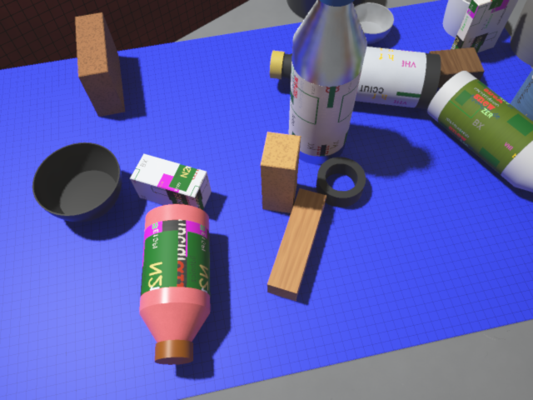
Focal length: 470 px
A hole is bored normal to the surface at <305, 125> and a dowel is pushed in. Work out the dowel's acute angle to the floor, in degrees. roughly 0 degrees
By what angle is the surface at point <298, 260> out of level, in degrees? roughly 0 degrees
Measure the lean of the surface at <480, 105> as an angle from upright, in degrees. roughly 68 degrees
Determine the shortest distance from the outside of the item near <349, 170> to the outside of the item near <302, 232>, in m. roughly 0.004 metres
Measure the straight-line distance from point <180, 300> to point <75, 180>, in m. roughly 0.196 metres
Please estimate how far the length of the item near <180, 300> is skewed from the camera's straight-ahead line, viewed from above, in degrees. roughly 2 degrees
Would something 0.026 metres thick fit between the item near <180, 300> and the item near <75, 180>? yes
